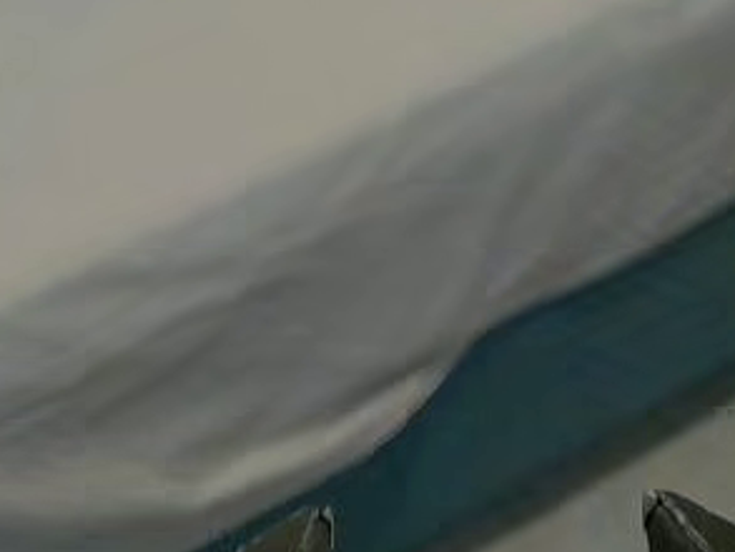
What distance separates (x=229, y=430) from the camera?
0.592m

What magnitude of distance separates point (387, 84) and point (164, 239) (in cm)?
14.7

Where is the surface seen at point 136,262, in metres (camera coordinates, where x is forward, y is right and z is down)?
(0.529, -0.116, -0.006)

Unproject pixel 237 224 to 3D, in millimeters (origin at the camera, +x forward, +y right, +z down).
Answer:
(538, -67, -26)

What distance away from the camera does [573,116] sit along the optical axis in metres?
0.580

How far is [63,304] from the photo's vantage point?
1.712ft

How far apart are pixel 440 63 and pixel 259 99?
10.2 centimetres

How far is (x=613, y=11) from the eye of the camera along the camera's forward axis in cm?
57.8

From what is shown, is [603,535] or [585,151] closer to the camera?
[585,151]

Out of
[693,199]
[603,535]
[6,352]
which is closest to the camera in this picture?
[6,352]

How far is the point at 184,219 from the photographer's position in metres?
0.532

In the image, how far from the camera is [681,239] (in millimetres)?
696

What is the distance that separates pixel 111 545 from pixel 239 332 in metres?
0.155

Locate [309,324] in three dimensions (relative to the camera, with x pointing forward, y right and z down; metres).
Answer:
(0.576, -0.032, 0.028)

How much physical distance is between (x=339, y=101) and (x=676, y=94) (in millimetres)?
199

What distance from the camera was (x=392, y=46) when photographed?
59.3cm

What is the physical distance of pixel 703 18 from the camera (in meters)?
0.588

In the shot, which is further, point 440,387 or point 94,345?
point 440,387

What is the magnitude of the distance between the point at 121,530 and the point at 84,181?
19.9cm

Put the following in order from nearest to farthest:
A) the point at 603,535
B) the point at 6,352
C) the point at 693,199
the point at 6,352 → the point at 693,199 → the point at 603,535

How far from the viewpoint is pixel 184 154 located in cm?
56.3

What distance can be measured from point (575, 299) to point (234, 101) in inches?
10.15

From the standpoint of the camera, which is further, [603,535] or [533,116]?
[603,535]
